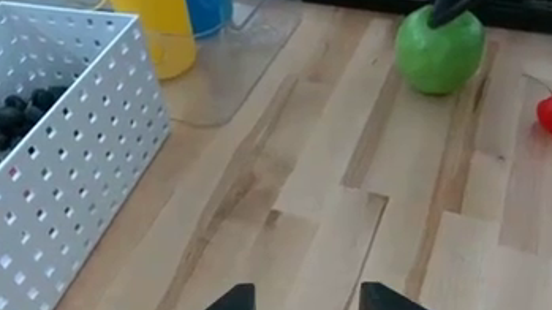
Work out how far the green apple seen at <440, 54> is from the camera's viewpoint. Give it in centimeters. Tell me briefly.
Somewhere near 45.7 cm.
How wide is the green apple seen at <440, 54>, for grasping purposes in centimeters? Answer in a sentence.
It's about 7.8 cm across.
